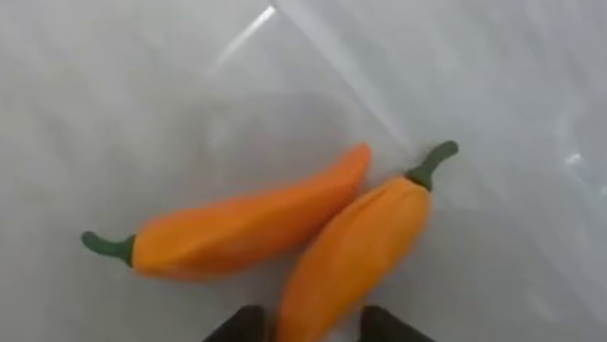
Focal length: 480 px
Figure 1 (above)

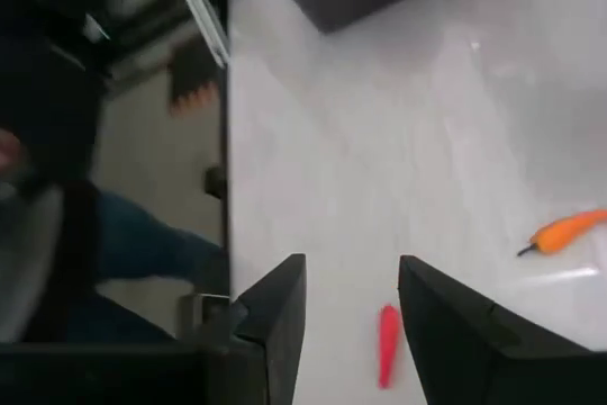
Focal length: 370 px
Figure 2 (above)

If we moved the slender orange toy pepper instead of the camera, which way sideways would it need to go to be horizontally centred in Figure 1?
Right.
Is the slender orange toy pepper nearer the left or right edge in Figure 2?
Right.
